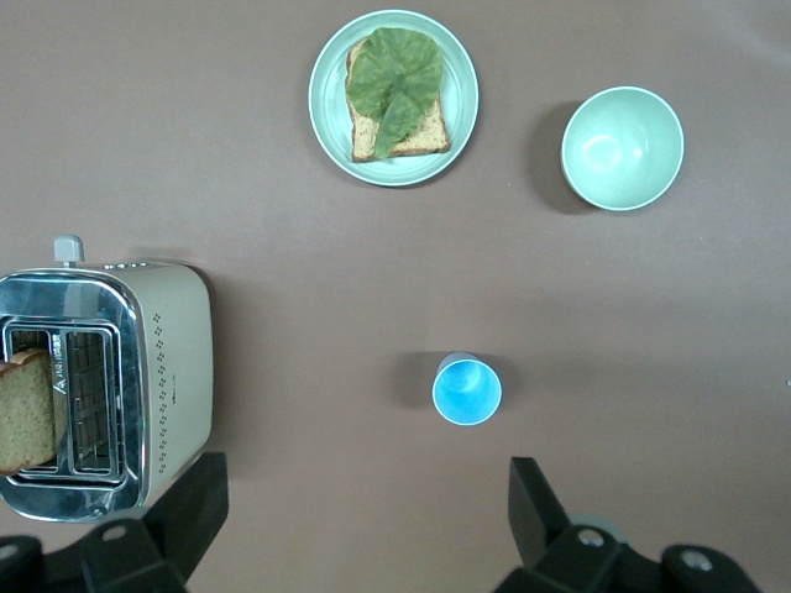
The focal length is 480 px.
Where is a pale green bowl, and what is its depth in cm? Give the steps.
Pixel: (622, 151)
Edge pixels: (622, 87), (622, 209)
Span in the image = 209 - 87 = 122 px
Actual span ~ 13.5 cm
Depth = focal length * actual span / span in the image = 480 * 13.5 / 122 = 53.1 cm
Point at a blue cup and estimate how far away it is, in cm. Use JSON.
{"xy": [467, 389], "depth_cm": 61.1}
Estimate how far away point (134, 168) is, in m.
0.601
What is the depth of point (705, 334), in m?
0.609
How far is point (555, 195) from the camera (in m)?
0.593
